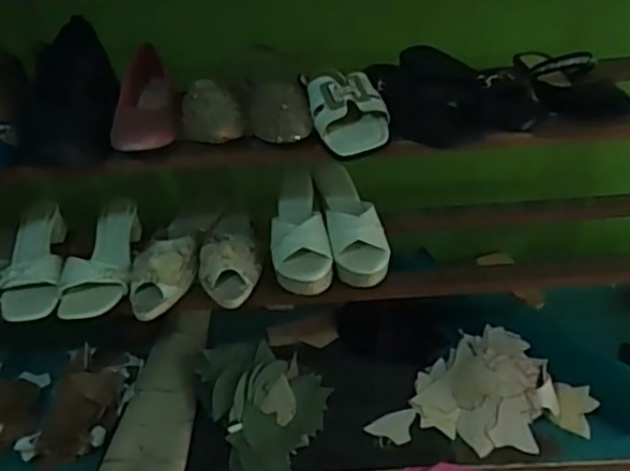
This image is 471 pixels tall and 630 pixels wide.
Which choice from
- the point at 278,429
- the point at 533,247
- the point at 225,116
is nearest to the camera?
the point at 225,116

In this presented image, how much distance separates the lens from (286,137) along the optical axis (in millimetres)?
756

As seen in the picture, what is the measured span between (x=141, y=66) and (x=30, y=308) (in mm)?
374

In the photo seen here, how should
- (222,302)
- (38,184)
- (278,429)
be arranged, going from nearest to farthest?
(222,302), (278,429), (38,184)

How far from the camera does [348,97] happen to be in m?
0.80

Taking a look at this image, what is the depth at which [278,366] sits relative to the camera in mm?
1082

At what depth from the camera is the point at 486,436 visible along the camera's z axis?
1.01 meters

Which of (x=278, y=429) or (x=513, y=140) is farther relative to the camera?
(x=278, y=429)

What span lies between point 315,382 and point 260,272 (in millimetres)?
247

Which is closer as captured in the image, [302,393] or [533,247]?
[302,393]

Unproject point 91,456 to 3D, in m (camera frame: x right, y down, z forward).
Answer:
(-0.349, 0.345, 1.035)

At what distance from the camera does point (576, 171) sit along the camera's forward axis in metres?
1.18

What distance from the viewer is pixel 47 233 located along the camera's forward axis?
1021 mm

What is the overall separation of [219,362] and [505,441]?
0.46 m

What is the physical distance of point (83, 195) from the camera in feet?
3.70

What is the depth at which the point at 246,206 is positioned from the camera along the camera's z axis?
1.07m

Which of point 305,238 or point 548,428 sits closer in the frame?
point 305,238

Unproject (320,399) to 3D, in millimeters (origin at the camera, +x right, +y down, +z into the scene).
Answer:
(10, 266, 1072)

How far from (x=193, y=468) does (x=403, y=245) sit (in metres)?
0.58

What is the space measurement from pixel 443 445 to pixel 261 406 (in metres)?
0.28

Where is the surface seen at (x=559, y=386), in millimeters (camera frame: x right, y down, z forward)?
(383, 237, 1039)

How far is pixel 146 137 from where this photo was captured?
2.527 feet

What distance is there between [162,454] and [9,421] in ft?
1.06
